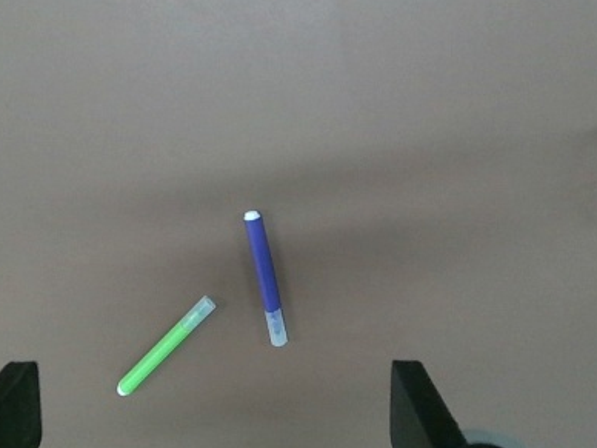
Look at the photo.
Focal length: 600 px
Pushing the purple pen at 263,276 away from the green pen at 166,345: left or right, camera view?
=> right
If a card slides sideways across the lens and the green pen at 166,345 is still visible after the purple pen at 263,276 is hidden, which side did the card come from, right or left?
=> right
Scrolling through this picture from its lower end, which of the purple pen at 263,276 or the green pen at 166,345 do you come across first?
=> the green pen
